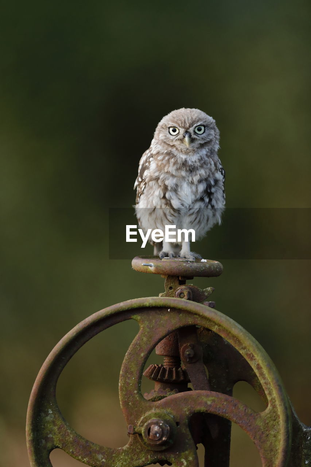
Prompt: How far does the camera sit from the little owl near [181, 180]? Round it.
Response: 1.04 meters

Prompt: How far off is the point at [218, 377] from whoever took this picture? Round it.
Response: 0.86 meters

Prompt: How far is the point at [195, 349] to the little owl near [181, 180]? Round it.
Response: 0.28 meters

Prompt: what is distance between the point at [205, 297] and the point at [217, 380]
Round it.
Response: 0.09 meters

Prompt: What's the depth of the point at [195, 349] in this frame? Round it.
Response: 0.84 meters

Prompt: Depth reading at the point at [217, 380]? Round it.
Response: 0.86 meters

